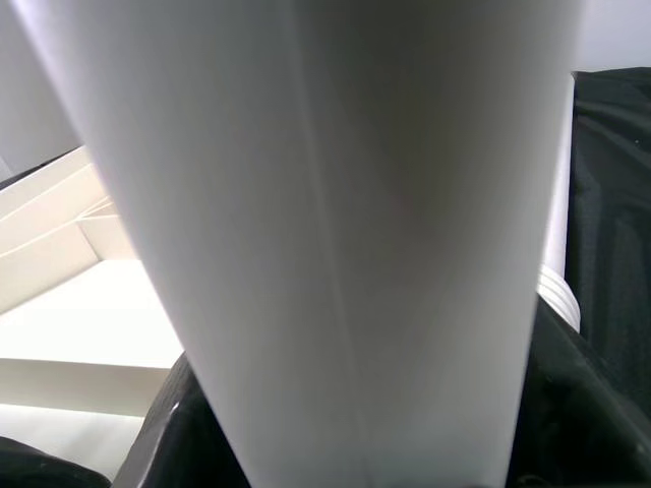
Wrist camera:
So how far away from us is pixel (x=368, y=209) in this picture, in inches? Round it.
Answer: 2 in
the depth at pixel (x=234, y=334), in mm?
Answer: 63 mm
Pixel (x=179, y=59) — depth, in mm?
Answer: 44 mm
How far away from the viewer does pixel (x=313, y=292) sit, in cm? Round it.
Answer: 6 cm
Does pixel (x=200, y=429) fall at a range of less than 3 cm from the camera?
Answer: no
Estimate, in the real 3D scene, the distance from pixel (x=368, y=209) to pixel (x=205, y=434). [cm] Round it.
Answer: 4 cm
